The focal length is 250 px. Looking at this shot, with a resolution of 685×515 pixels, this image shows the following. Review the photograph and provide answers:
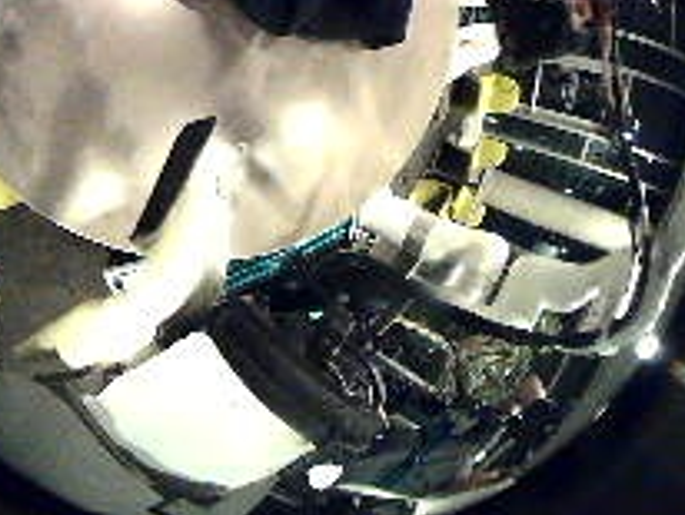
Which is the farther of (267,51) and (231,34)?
(267,51)

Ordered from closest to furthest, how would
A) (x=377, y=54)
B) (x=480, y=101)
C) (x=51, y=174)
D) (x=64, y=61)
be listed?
(x=64, y=61) < (x=51, y=174) < (x=377, y=54) < (x=480, y=101)

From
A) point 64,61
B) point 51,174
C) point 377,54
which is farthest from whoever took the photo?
point 377,54

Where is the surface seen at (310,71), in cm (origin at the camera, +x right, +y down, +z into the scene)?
(-2.5, -18.2, 20.8)

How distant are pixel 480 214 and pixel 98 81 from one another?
407.0cm

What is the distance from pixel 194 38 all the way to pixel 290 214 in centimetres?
23.8

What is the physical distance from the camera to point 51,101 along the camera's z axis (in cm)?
7.2

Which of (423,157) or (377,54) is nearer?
(377,54)

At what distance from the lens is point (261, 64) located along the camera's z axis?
16.3 cm

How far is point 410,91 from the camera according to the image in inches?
15.28

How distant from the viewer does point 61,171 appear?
0.109 meters

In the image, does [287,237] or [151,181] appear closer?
[151,181]

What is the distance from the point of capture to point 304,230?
37.0 centimetres

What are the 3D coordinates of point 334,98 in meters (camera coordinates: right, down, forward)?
(-0.003, -0.179, 0.257)

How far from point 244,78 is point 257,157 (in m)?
0.085

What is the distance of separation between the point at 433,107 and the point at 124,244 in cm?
60.3

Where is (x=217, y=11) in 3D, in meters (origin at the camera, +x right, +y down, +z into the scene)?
(-0.088, -0.168, 0.104)

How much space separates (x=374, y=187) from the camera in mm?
458

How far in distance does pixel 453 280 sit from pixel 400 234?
142 mm

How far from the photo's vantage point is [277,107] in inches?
8.19

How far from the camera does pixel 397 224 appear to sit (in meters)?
0.555

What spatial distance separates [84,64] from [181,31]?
0.076m

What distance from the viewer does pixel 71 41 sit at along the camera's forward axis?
0.178 feet
